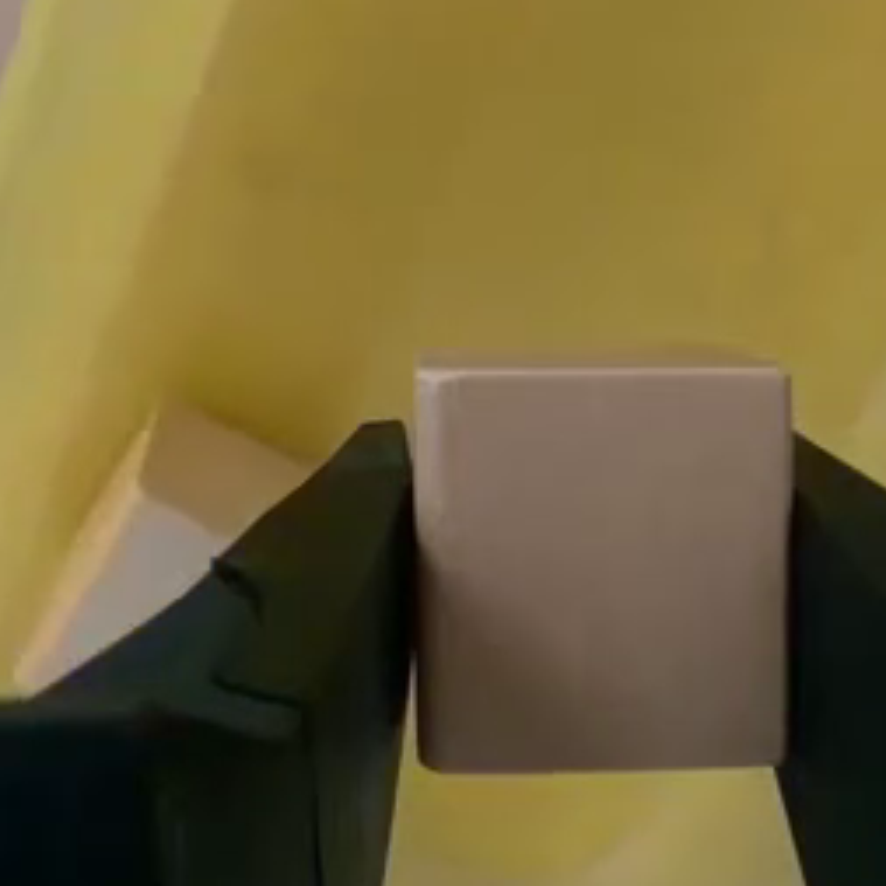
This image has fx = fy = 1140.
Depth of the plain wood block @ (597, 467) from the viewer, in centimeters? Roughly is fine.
8
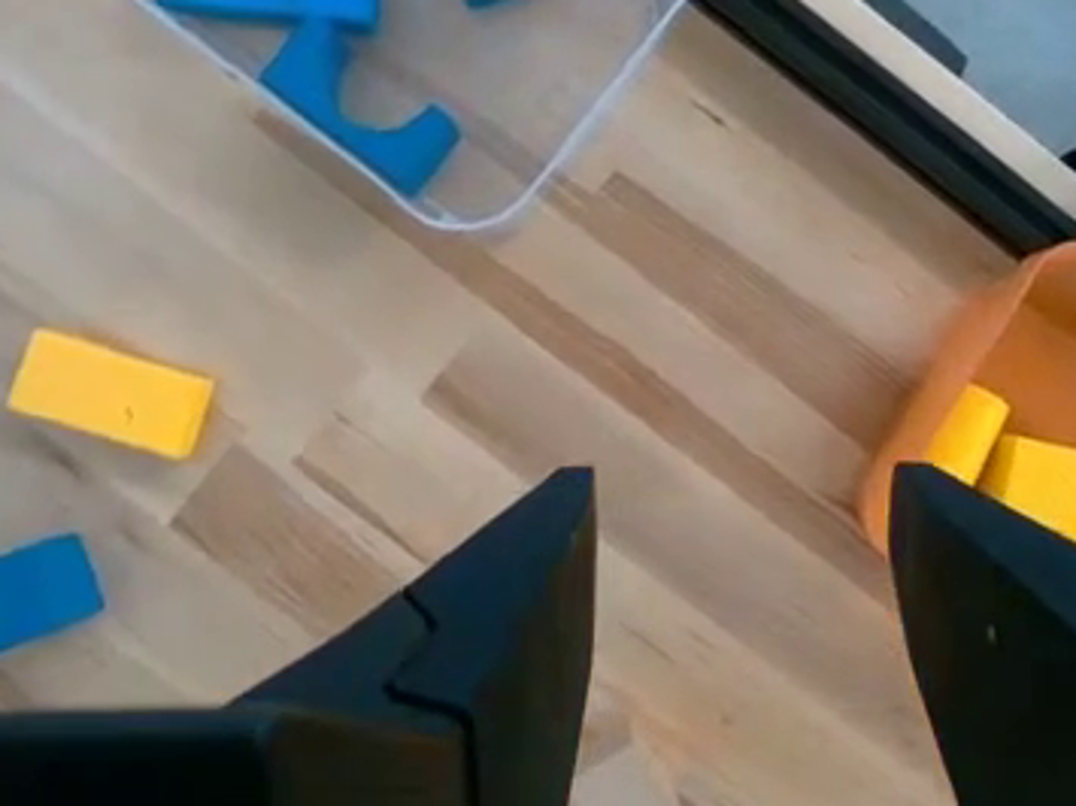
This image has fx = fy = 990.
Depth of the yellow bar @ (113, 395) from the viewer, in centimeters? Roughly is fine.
34
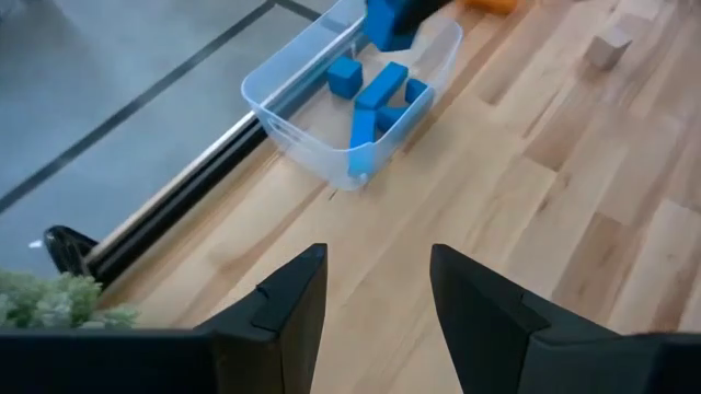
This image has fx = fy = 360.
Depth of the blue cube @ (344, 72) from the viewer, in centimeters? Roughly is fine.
40
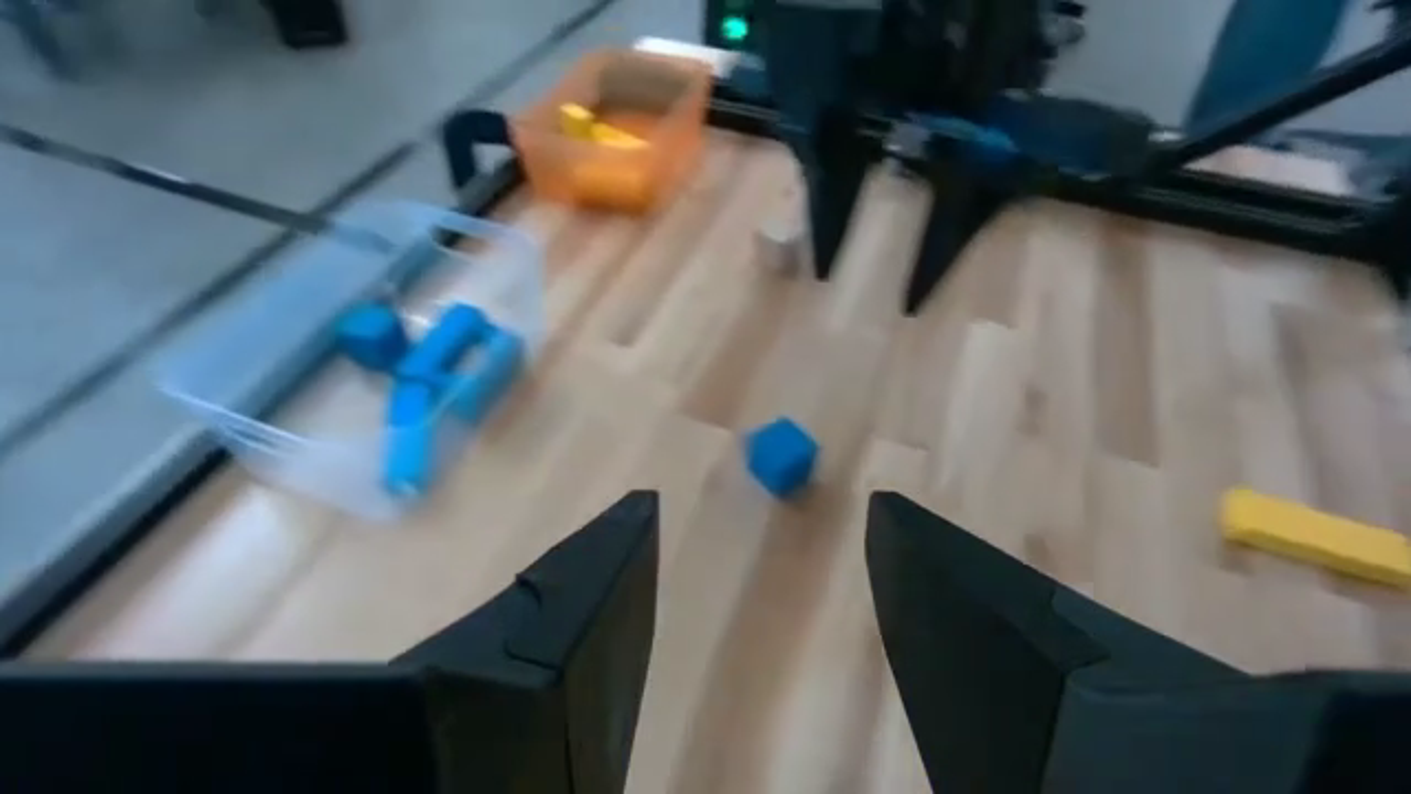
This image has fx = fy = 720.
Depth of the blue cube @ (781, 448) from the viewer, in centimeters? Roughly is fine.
42
